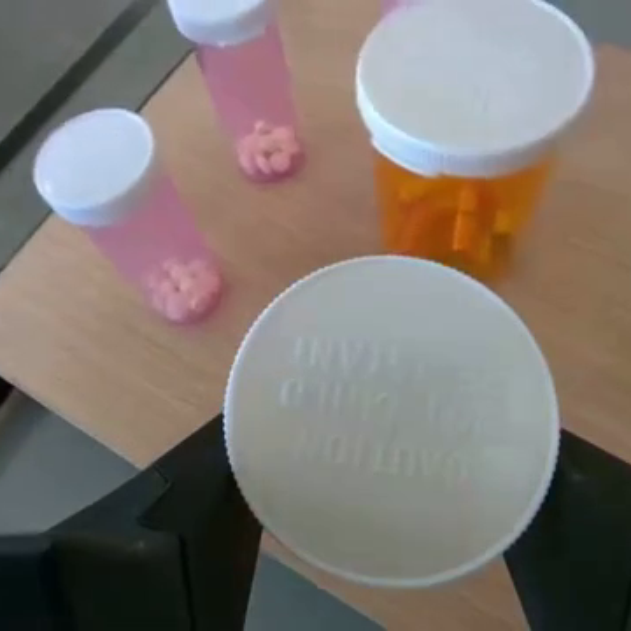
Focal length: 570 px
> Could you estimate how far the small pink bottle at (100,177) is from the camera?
Around 11.5 cm.
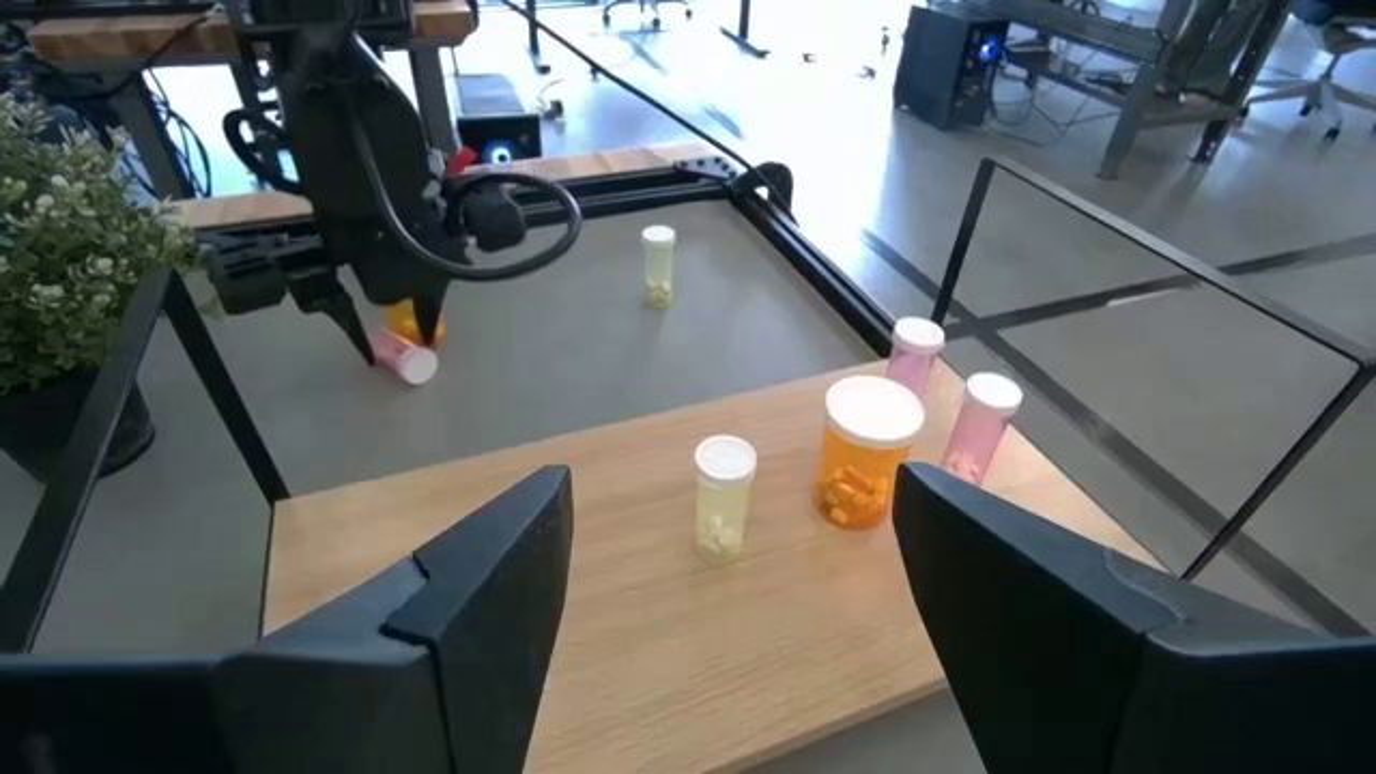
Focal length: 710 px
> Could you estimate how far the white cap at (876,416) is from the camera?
Around 31.6 cm.
